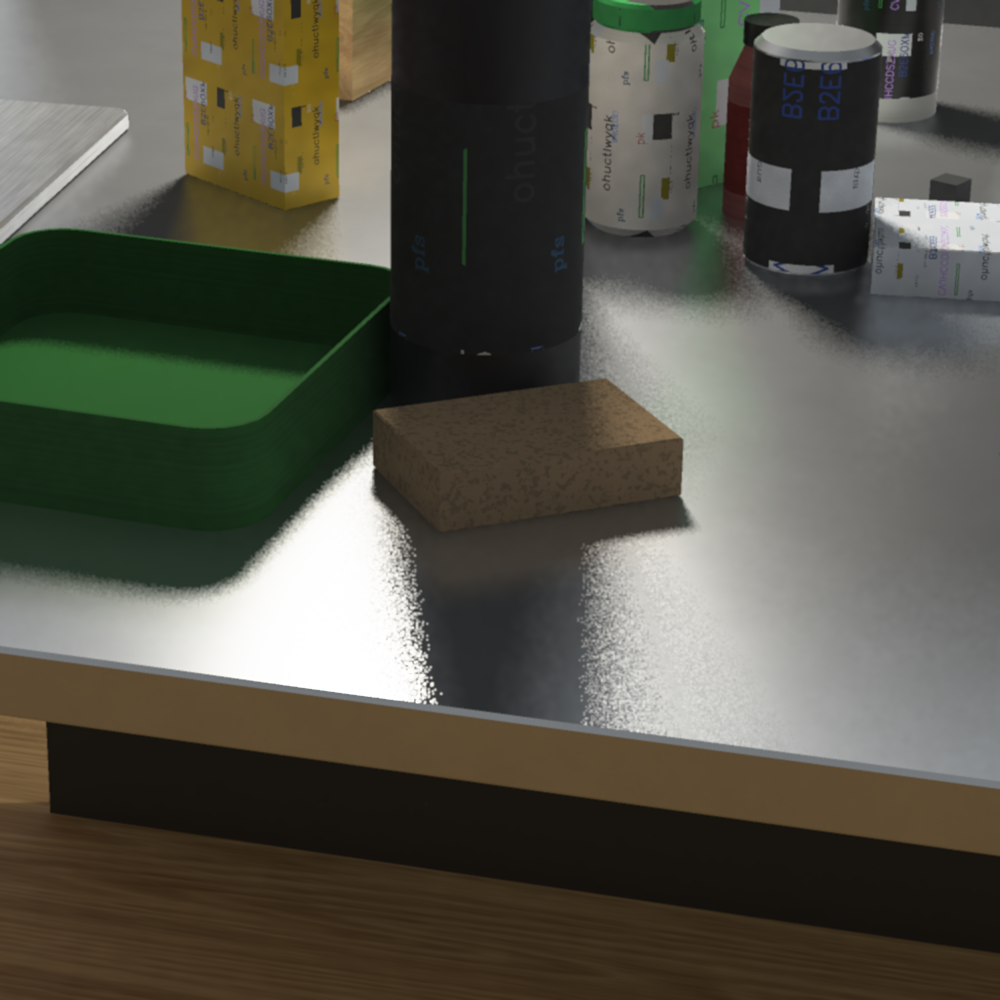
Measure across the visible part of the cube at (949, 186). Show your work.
Actual size ≈ 2.2 cm
Endpoints: (930, 186), (970, 188)
Apparent size = √((970 − 930)² + (188 − 186)²) = 40 px
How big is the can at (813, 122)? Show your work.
Actual size ≈ 13.3 cm
Endpoints: (805, 279), (819, 23)
Apparent size = √((819 − 805)² + (279 − 23)²) = 256 px
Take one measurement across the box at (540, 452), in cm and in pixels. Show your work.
Actual size ≈ 12.8 cm
Endpoints: (382, 474), (676, 434)
Apparent size = √((676 − 382)² + (474 − 434)²) = 297 px
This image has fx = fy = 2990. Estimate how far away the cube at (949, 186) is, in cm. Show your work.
Distance = focal length × actual size ÷ apparent size = 2990 × 2.2 ÷ 40 = 164.5 cm
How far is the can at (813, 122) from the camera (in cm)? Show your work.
Distance = focal length × actual size ÷ apparent size = 2990 × 13.3 ÷ 256 = 155.3 cm
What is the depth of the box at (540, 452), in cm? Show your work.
Distance = focal length × actual size ÷ apparent size = 2990 × 12.8 ÷ 297 = 128.9 cm
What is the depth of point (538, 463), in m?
1.259
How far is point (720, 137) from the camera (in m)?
1.702
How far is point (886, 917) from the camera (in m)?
2.346
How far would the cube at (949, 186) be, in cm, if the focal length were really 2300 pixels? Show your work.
Distance = focal length × actual size ÷ apparent size = 2300 × 2.2 ÷ 40 = 126.5 cm
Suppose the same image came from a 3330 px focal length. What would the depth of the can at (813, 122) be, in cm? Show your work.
Distance = focal length × actual size ÷ apparent size = 3330 × 13.3 ÷ 256 = 173.0 cm
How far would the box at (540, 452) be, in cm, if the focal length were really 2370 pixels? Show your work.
Distance = focal length × actual size ÷ apparent size = 2370 × 12.8 ÷ 297 = 102.1 cm
